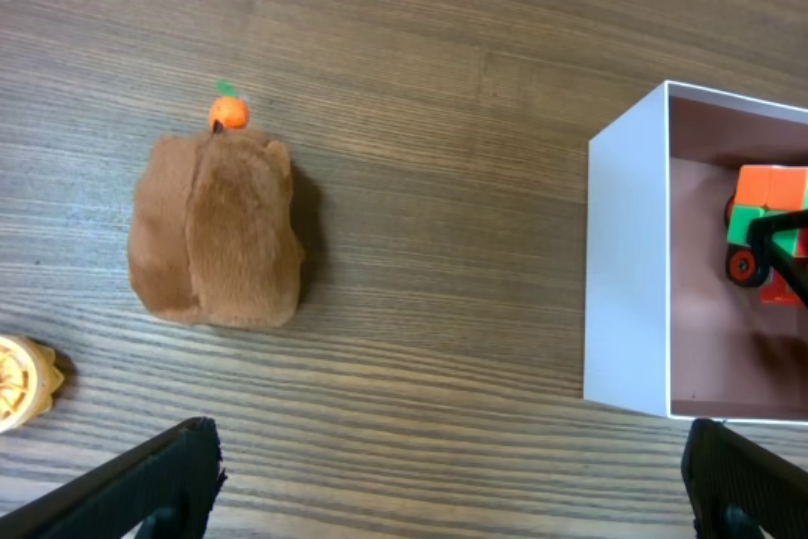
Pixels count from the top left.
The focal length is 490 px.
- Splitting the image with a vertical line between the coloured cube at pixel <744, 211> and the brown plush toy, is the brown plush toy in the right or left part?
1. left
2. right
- 1
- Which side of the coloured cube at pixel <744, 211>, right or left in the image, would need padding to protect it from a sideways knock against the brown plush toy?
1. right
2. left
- 2
